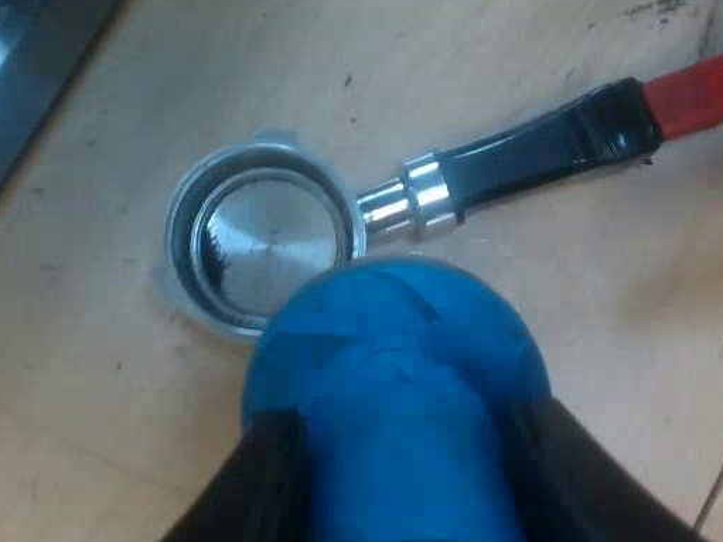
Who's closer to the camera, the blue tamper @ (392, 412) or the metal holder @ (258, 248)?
The blue tamper.
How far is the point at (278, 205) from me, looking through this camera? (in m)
0.269 meters.
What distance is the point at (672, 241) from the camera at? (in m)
0.296 meters.
